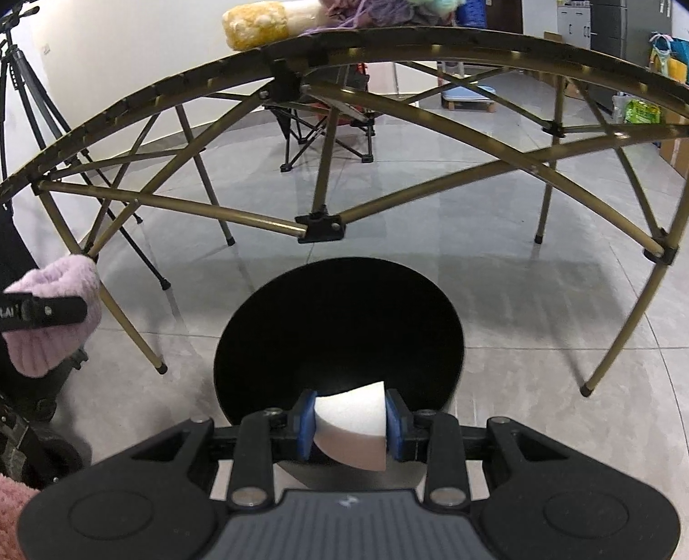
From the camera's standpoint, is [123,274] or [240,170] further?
[240,170]

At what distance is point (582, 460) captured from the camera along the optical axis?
5.5 centimetres

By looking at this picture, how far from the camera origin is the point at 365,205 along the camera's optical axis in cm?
32.2

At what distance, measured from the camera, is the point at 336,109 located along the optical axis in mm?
427

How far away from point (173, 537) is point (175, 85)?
0.25m

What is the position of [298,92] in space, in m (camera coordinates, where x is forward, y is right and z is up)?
(0.236, -0.037, 0.149)

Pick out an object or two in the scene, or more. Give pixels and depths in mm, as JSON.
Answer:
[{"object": "black bin", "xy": [337, 335], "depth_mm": 419}, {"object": "white foam wedge", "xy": [351, 428], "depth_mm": 115}]

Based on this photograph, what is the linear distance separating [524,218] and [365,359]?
66.1cm

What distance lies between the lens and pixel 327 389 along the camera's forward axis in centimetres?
45.1

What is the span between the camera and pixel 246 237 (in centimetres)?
92.7

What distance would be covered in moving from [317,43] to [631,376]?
27.28 inches

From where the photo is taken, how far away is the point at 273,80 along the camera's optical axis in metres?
0.23

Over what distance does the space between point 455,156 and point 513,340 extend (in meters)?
0.83

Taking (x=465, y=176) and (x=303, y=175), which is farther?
(x=303, y=175)

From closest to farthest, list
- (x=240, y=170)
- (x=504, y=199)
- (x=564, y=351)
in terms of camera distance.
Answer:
(x=564, y=351) → (x=504, y=199) → (x=240, y=170)

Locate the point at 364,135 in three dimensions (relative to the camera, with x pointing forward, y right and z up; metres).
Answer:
(1.392, 0.086, 0.636)

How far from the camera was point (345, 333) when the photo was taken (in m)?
0.42

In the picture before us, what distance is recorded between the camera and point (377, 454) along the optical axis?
0.11 meters
